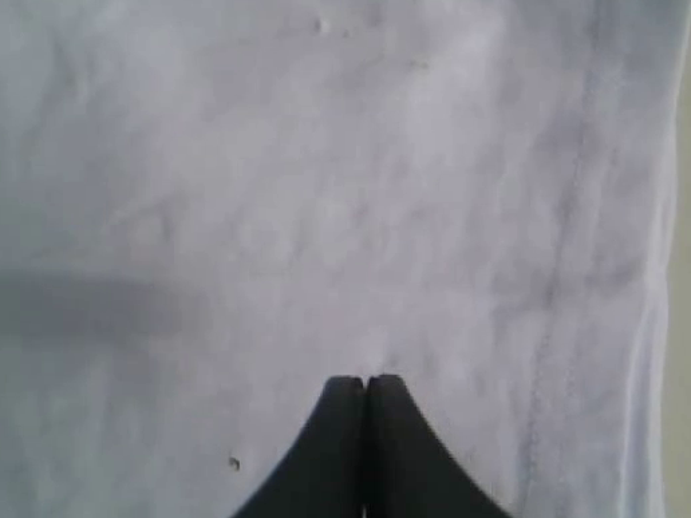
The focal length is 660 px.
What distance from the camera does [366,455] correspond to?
9.9cm

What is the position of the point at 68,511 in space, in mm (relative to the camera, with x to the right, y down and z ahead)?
(-69, 63, 170)

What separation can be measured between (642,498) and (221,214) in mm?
130

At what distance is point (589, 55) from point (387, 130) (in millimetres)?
57

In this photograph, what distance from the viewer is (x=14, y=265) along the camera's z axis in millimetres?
171

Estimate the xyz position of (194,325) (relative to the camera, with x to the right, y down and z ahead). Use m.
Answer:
(-0.039, 0.017, 0.174)

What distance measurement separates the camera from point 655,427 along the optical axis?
16.9 centimetres

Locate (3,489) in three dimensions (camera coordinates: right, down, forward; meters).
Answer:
(-0.085, 0.057, 0.168)

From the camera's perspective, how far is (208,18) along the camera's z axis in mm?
174

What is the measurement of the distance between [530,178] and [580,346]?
45 millimetres

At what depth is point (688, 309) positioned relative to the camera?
0.17 m

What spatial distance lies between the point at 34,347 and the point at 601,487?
148mm

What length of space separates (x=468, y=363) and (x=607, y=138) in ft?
0.23

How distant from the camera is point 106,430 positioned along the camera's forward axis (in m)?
0.17

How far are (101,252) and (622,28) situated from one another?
14.8cm

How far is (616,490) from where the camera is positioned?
0.17 m

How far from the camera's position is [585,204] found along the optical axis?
0.17 meters

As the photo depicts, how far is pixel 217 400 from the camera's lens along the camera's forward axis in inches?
6.85
